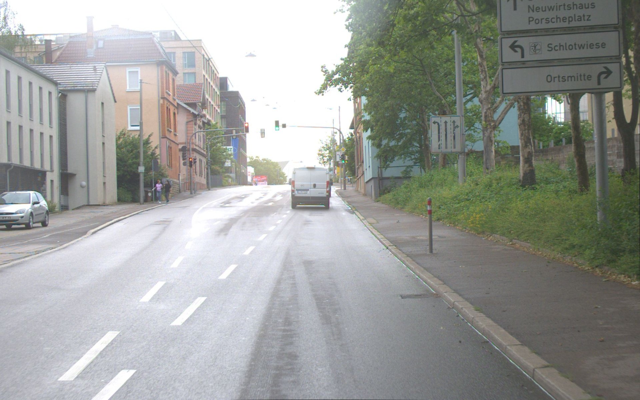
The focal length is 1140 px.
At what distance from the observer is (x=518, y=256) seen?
19920 mm

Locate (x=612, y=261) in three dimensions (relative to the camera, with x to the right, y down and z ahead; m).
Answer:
(4.25, 0.94, 16.46)

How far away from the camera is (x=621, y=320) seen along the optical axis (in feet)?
37.1

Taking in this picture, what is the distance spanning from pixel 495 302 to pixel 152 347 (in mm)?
4636

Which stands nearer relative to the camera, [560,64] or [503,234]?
[560,64]

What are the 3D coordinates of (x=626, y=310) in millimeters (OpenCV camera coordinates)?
(3280, 1209, 12155)

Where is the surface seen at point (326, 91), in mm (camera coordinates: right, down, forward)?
(501, -5780, 63455)

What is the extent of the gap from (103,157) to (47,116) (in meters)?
9.24

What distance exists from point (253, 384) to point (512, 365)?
2225 mm

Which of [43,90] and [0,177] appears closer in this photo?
[0,177]

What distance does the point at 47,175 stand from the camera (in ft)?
194

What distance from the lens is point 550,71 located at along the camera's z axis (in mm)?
18839

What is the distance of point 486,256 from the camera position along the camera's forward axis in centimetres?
2068

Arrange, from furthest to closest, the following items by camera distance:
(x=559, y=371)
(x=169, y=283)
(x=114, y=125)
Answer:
(x=114, y=125) → (x=169, y=283) → (x=559, y=371)

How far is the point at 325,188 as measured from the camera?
196 feet

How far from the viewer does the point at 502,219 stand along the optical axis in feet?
90.5

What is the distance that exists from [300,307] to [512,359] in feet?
15.5

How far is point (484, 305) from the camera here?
13284mm

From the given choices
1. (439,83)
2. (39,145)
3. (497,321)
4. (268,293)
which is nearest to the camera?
(497,321)

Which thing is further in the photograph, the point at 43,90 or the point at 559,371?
the point at 43,90

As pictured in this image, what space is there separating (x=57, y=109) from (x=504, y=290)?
5827 cm

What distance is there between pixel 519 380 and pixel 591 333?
207 cm

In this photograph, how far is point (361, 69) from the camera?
57257 millimetres
